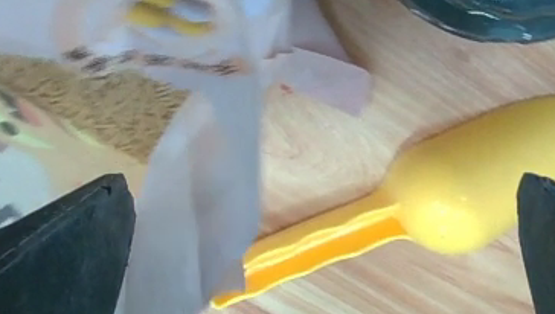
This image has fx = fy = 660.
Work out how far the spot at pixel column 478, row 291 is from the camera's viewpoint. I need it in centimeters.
Roughly 37.5 centimeters
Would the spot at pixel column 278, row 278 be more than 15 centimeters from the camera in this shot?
Yes
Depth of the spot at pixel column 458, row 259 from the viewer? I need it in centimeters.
Roughly 36.8 centimeters
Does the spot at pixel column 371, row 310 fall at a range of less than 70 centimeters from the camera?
Yes
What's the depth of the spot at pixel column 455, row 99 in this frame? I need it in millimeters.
Roughly 330 millimeters
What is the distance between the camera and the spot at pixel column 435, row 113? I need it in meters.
Roughly 0.334 meters
